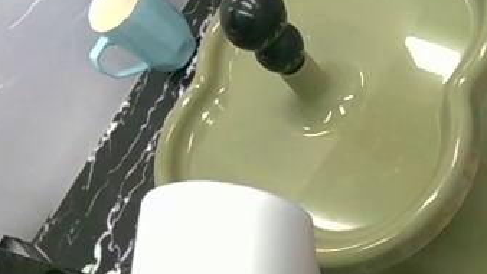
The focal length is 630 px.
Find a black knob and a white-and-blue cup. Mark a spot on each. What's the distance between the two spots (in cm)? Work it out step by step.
Black knob: pixel (258, 31), depth ≈ 26.6 cm
White-and-blue cup: pixel (139, 22), depth ≈ 69.5 cm
Offset in the image plane ≈ 21.5 cm
Depth offset = 69.5 − 26.6 = 42.9 cm
Total distance = √(offset in the image plane² + depth offset²) = √(21.5² + 42.9²) = 48.0 cm
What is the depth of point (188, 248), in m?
0.087
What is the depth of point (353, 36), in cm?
33.0
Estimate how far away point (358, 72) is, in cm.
31.9
